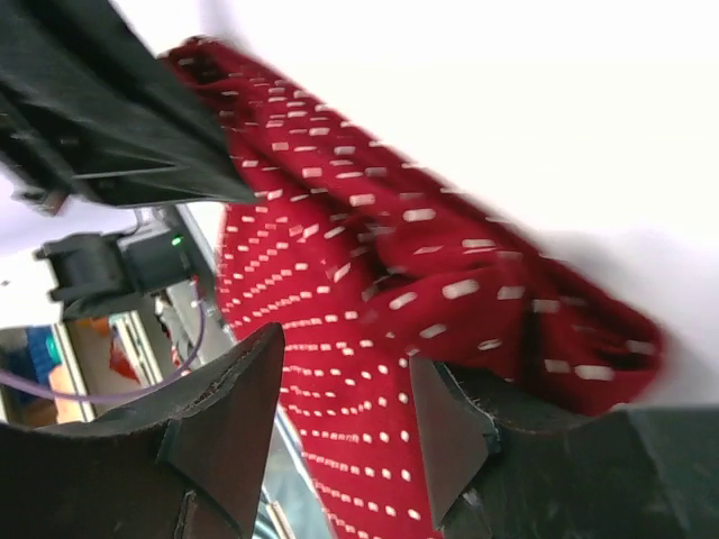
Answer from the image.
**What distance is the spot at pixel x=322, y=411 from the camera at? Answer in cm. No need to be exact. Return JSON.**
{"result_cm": 21}

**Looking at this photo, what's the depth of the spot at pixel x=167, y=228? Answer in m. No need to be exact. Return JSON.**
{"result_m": 0.53}

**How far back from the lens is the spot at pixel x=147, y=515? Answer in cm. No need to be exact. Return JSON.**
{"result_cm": 6}

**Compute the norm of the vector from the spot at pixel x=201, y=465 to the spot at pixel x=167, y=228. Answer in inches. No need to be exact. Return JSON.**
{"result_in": 20}

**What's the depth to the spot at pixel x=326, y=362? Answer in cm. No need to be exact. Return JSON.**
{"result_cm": 20}

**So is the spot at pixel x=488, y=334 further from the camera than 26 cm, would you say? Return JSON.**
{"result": false}

